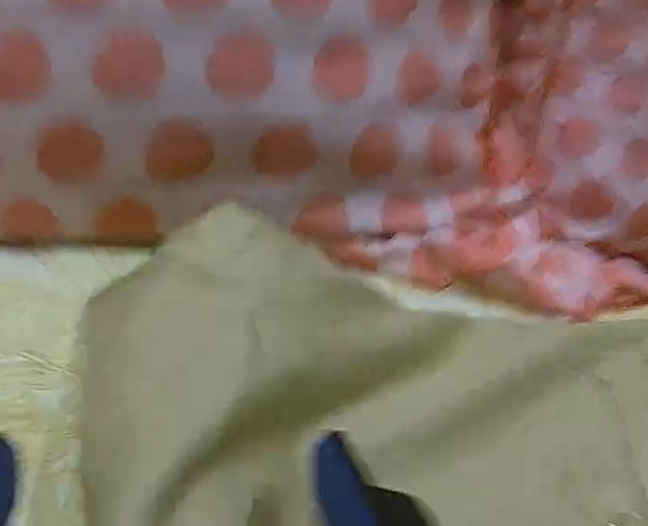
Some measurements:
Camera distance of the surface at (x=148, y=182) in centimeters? 25.1 centimeters
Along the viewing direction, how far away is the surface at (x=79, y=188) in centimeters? 24.1 centimeters
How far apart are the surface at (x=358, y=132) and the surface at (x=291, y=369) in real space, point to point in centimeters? 15.6 centimeters
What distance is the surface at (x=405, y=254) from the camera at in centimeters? 30.3 centimeters
